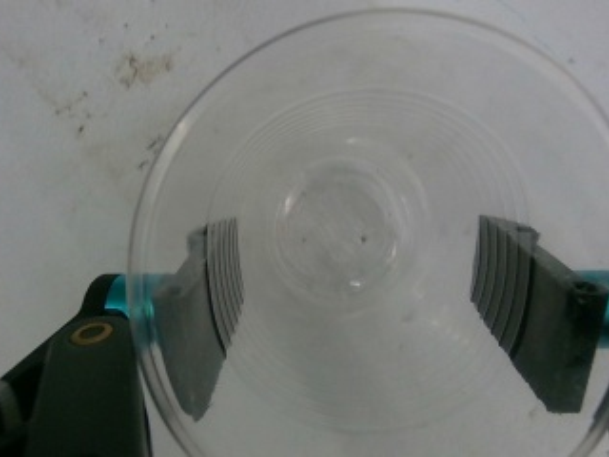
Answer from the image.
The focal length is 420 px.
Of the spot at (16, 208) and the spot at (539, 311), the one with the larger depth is the spot at (16, 208).
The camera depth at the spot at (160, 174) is 148 millimetres.
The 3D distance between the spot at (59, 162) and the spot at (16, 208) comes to 23 millimetres.
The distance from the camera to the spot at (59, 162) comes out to 155 millimetres.
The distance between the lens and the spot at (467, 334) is 136 millimetres.
